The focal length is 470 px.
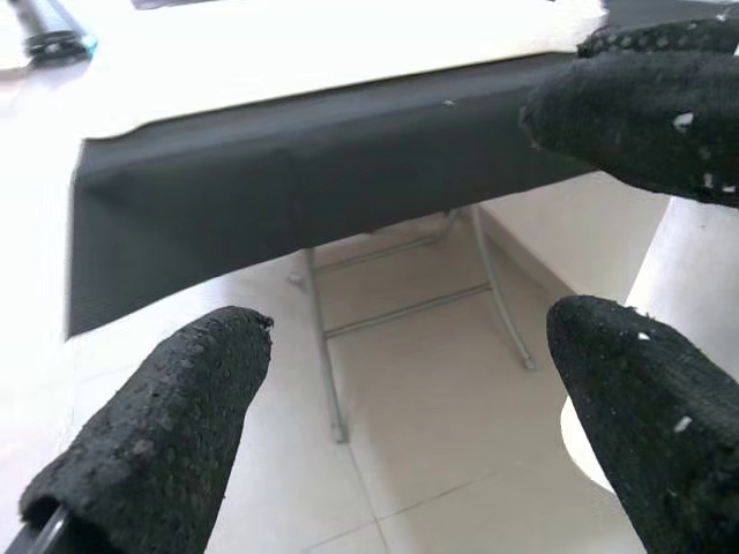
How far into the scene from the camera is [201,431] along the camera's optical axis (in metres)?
0.067

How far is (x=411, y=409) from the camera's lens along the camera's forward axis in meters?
0.854

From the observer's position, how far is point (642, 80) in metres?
0.087

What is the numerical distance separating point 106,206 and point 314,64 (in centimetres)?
20.3

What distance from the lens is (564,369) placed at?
0.310 feet

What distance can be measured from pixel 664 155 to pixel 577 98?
0.069 ft

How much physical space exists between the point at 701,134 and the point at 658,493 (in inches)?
2.24

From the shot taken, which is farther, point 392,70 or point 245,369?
point 392,70

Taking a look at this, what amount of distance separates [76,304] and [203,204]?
0.135 metres

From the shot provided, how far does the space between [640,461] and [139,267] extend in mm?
397

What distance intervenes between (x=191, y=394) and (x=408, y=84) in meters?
0.399

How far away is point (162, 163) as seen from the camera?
1.146 ft

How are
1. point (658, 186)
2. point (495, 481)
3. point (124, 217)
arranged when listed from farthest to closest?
point (495, 481) → point (124, 217) → point (658, 186)

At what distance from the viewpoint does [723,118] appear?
0.217 ft

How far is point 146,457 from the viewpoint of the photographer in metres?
0.058

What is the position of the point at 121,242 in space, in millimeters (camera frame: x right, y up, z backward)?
(-200, 25, -371)

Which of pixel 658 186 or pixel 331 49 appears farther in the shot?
pixel 331 49

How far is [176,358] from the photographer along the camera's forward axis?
2.87 inches

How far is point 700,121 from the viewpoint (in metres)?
0.077

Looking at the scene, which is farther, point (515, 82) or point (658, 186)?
point (515, 82)

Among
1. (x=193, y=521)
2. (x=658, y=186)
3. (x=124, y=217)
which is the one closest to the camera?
(x=193, y=521)

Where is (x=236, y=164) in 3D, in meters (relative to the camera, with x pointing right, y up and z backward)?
(-0.106, 0.084, -0.360)

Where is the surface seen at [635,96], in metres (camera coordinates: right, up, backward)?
(0.050, 0.034, -0.089)
